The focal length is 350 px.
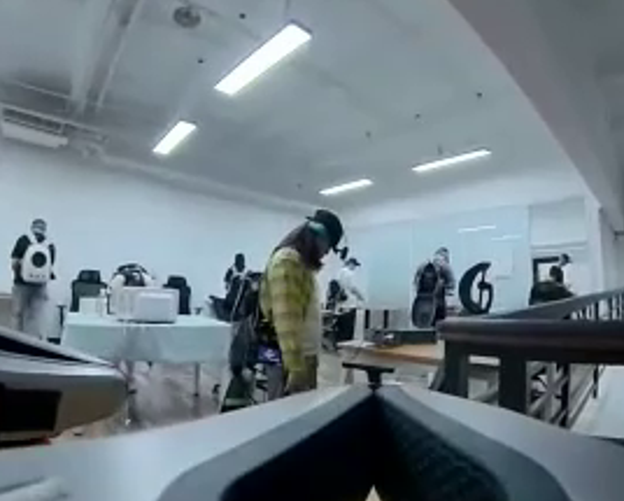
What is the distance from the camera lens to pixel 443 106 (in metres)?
4.614

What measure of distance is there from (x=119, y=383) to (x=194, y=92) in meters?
5.393

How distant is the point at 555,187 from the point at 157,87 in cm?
619.2

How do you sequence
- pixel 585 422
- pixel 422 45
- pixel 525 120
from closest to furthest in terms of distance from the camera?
1. pixel 585 422
2. pixel 422 45
3. pixel 525 120

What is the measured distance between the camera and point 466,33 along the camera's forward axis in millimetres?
3099

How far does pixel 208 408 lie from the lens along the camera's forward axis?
122.65 inches

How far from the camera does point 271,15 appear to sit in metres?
3.205

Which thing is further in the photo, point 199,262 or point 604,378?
point 199,262

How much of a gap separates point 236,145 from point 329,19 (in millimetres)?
3547

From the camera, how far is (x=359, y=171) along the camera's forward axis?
22.277 feet

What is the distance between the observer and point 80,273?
492.6 centimetres

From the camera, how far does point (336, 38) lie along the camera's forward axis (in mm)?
3492

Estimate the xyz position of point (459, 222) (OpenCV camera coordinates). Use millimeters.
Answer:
(2471, -456, 5539)

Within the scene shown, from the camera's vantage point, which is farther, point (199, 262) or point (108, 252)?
point (199, 262)

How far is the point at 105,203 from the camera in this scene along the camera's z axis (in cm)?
529.8

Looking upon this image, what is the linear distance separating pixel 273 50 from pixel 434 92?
271.2cm

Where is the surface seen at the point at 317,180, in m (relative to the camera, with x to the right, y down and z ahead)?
(0.096, -1.400, 7.002)

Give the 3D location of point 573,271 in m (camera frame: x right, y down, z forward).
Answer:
(3.910, 0.387, 4.396)

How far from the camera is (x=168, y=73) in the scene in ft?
14.143

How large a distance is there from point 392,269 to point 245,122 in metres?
3.599

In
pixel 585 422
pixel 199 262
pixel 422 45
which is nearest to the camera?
pixel 585 422

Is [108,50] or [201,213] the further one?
[201,213]

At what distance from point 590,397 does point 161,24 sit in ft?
18.022
